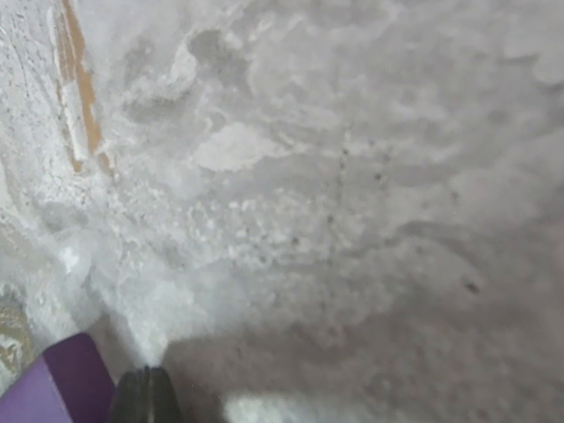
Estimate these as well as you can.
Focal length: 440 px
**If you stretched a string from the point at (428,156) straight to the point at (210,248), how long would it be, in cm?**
4.2 cm

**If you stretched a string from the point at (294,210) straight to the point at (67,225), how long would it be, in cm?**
6.2 cm

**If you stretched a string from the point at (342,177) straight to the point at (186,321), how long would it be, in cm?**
4.4 cm

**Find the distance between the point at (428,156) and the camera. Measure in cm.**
7.6 cm

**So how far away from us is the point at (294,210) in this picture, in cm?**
8.4 cm

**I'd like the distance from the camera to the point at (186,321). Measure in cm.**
9.6 cm

